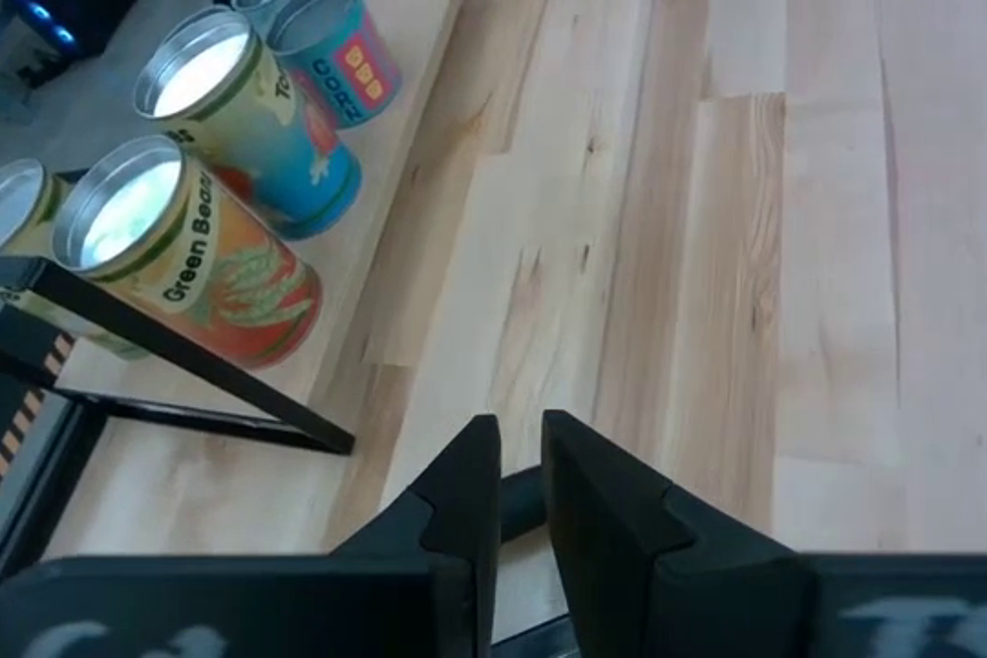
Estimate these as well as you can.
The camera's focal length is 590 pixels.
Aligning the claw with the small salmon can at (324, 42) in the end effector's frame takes 3 inches left and 4 inches up.
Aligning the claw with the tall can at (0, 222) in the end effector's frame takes 9 inches left and 0 inches up.
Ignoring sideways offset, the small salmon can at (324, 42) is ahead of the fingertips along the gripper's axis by 10 inches.
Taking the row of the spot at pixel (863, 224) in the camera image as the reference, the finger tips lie below it.
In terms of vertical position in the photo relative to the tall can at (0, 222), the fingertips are further down.
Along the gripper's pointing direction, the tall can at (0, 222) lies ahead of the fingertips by 7 inches.
